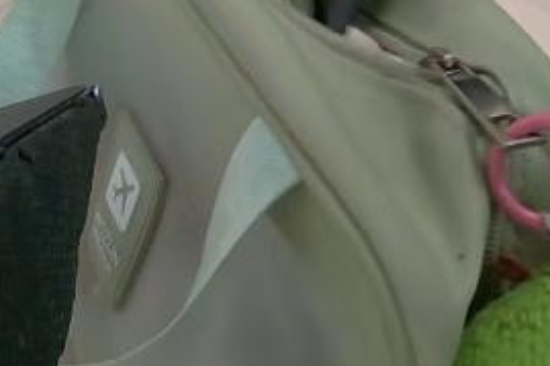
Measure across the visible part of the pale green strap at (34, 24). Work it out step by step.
Actual size ≈ 2.0 cm
Opposite edges: (8, 12), (67, 41)
Size in pixels = √((67 - 8)² + (41 - 12)²) = 66 px
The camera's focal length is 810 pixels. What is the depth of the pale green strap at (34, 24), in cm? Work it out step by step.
Distance from the camera = focal length × actual size / size in pixels = 810 × 2.0 / 66 = 24.5 cm
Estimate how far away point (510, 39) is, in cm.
24.0
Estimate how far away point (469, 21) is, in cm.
24.8
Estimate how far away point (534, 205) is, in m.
0.193
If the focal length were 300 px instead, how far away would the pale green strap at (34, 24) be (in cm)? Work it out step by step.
Distance from the camera = focal length × actual size / size in pixels = 300 × 2.0 / 66 = 9.1 cm
